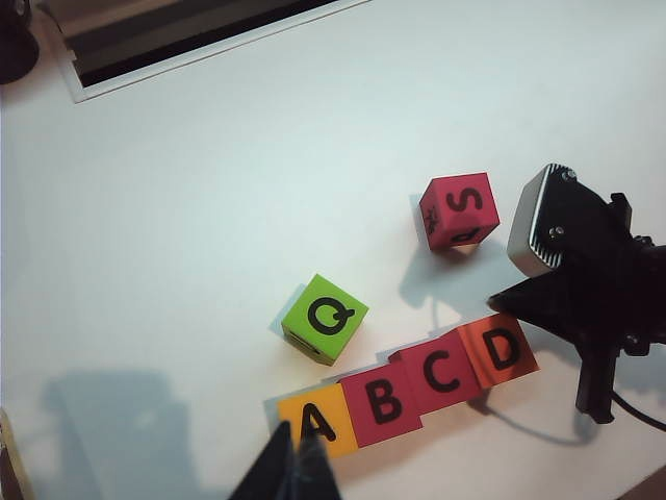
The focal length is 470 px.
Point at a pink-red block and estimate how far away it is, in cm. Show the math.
Position in the image: (458, 211)
Endpoints: (421, 220), (495, 207)
Span in the image = √((495 - 421)² + (220 - 207)²) = 75 px
Physical span ≈ 6.9 cm
Depth = focal length · physical span / span in the image = 470 · 6.9 / 75 = 43.2 cm
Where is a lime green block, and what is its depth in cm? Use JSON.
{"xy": [324, 318], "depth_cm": 37.1}
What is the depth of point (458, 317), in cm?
43.0
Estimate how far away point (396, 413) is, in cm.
35.2
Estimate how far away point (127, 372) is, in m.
0.395
